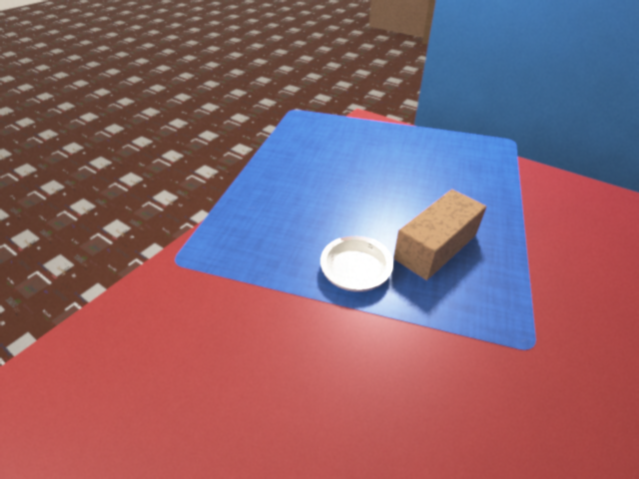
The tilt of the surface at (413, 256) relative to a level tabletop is 90°.
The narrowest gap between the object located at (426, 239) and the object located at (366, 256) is 0.005 metres.
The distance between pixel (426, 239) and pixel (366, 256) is 0.054 metres.
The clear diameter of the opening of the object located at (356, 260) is 0.049 metres.
